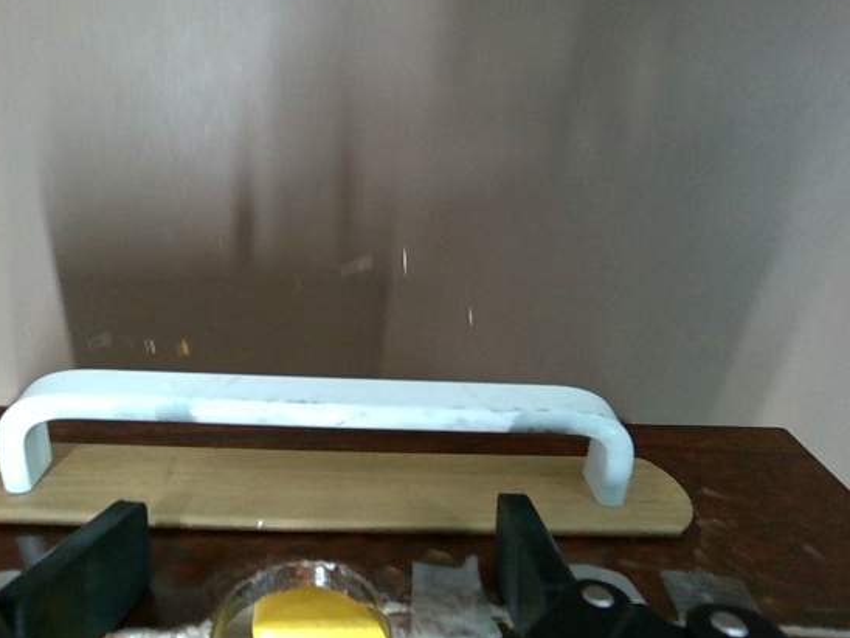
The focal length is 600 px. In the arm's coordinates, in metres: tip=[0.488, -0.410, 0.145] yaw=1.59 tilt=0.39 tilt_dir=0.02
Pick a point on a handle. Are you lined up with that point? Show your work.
Handle: pixel (76, 393)
Going straight down, the gripper lands at: (320, 507)
Error right in the image ≈ -0.066 m
Error up in the image ≈ 0.029 m
Image right, in the arm's axes = (cos(yaw), sin(yaw)) = (cos(1.59), sin(1.59)) = (-0.019, 1.000)
Image up, in the arm's axes = (-sin(yaw), cos(yaw)) = (-1.000, -0.019)
Move = error right × image right + error up × image up = -0.066 × (-0.019, 1.000) + 0.029 × (-1.000, -0.019) = (-0.028, -0.067) m
Goal = tip + move = (0.488, -0.410) + (-0.028, -0.067) = (0.460, -0.477) m
Distance to move = √((-0.028)² + (-0.067)²) = 0.073 m
Lined up (within 0.02 m)? 0.073 ≥ 0.02, so no
